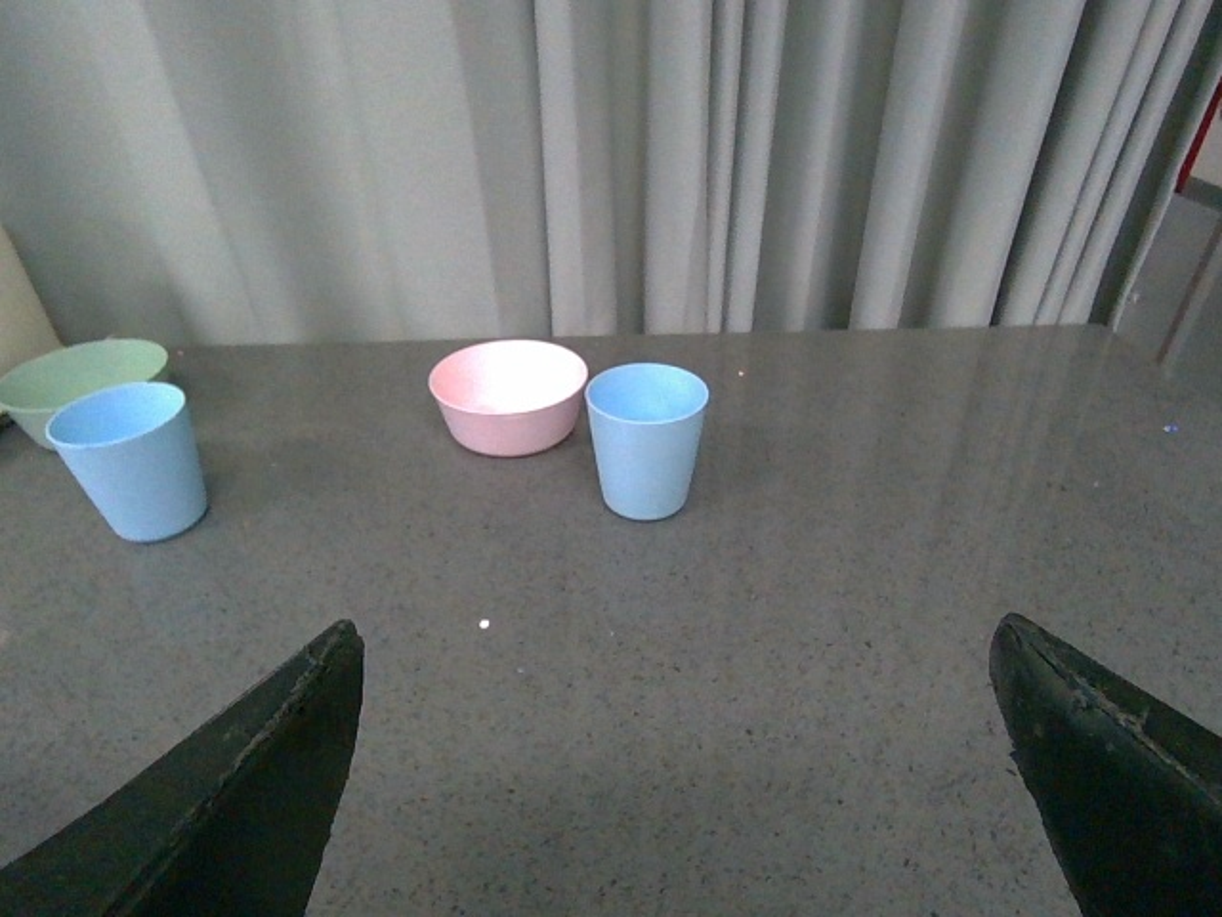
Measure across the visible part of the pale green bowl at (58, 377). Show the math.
Actual span ≈ 12.3 cm
Edge pixels: (15, 419), (139, 340)
Apparent span = √((139 − 15)² + (419 − 340)²) = 147 px
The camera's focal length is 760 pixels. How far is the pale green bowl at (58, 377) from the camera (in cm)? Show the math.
Depth = focal length × actual span / apparent span = 760 × 12.3 / 147 = 63.6 cm
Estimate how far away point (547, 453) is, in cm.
57.5
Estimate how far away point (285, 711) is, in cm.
7.9
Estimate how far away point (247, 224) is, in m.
0.683
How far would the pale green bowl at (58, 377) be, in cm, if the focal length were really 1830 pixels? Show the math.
Depth = focal length × actual span / apparent span = 1830 × 12.3 / 147 = 153.1 cm
